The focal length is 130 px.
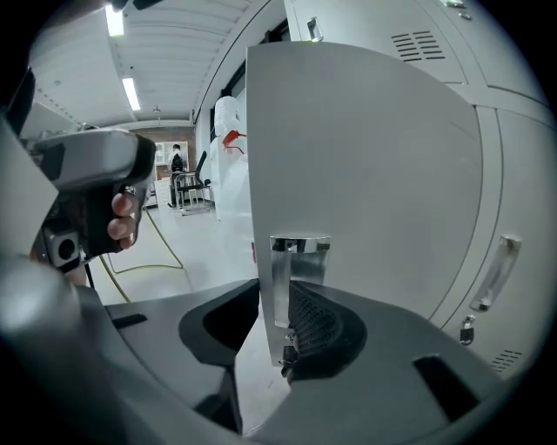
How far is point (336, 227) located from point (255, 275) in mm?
262

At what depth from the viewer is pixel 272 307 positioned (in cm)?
11.4

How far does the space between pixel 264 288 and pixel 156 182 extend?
4.531 meters

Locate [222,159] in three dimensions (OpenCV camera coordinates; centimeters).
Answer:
(-51.2, -55.9, 112.0)

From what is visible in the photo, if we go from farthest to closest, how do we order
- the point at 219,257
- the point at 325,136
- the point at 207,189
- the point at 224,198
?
the point at 207,189, the point at 219,257, the point at 224,198, the point at 325,136

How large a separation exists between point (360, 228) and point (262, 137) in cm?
10.6

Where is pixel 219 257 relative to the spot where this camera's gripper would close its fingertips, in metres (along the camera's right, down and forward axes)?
(-0.293, 0.151, 0.536)

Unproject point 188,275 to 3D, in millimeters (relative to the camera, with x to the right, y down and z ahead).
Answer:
(-388, 250, 485)

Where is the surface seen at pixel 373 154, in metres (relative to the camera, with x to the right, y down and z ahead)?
(0.074, -0.050, 0.082)

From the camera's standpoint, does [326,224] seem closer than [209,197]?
Yes

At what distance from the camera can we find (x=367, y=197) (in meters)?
0.090

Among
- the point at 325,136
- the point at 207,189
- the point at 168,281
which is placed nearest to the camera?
the point at 325,136

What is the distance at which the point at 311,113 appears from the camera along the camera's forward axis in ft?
0.274

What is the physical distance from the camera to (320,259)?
0.102m

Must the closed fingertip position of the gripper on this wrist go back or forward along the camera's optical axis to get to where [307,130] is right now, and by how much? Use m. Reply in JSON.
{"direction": "back", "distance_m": 0.019}

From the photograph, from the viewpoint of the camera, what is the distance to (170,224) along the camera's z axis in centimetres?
129.8

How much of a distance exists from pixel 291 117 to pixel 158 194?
4462 mm

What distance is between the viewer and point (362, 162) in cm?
8.5

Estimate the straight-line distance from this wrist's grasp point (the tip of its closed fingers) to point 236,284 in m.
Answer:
0.028

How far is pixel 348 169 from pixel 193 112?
536.7cm

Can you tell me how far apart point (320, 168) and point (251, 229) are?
0.683 feet

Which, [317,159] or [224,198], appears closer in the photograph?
[317,159]

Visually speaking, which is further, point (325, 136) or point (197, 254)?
point (197, 254)

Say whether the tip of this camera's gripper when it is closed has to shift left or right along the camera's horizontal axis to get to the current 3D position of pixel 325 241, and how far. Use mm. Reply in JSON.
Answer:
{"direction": "right", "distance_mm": 46}

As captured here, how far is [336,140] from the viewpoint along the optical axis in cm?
8.5

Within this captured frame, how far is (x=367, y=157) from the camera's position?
83 millimetres

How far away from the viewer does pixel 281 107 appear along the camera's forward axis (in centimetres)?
8.6
